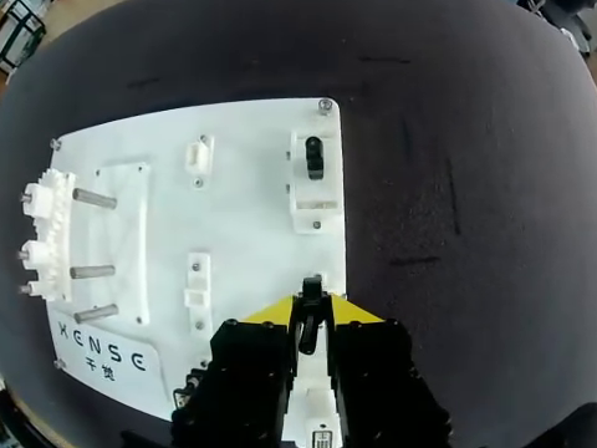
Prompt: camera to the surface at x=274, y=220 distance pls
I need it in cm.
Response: 16.3

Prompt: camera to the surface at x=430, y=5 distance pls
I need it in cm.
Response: 17.9

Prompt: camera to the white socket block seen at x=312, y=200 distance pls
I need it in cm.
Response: 14.2

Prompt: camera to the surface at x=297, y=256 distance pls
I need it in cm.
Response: 16.0

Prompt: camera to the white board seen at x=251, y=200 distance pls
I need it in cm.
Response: 16.5

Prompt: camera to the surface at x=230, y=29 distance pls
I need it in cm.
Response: 18.7

